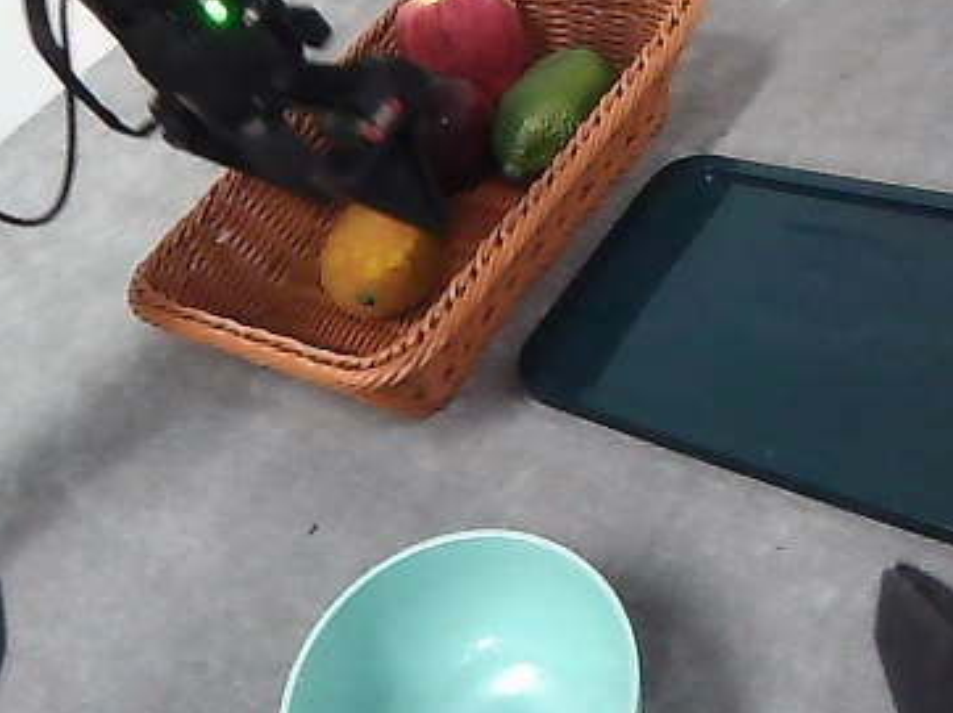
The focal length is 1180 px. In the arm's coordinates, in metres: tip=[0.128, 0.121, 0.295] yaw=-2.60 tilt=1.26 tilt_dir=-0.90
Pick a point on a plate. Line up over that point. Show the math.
Plate: at (893, 367)
Where the gripper would land: below the picture
Error right in the picture ~ 0.086 m
Error up in the picture ~ 0.269 m
Picture right, in the arm's axes = (cos(yaw), sin(yaw)) = (cos(-2.60), sin(-2.60)) = (-0.857, -0.516)
Picture up, in the arm's axes = (-sin(yaw), cos(yaw)) = (0.516, -0.857)
Move = error right * picture right + error up * picture up = 0.086 * (-0.857, -0.516) + 0.269 * (0.516, -0.857) = (0.065, -0.275) m
Target = tip + move = (0.128, 0.121) + (0.065, -0.275) = (0.193, -0.154) m
Distance to move = sqrt(0.065**2 + (-0.275)**2) = 0.283 m
Lined up to begin with (within 0.02 m)? 0.283 >= 0.02, so no
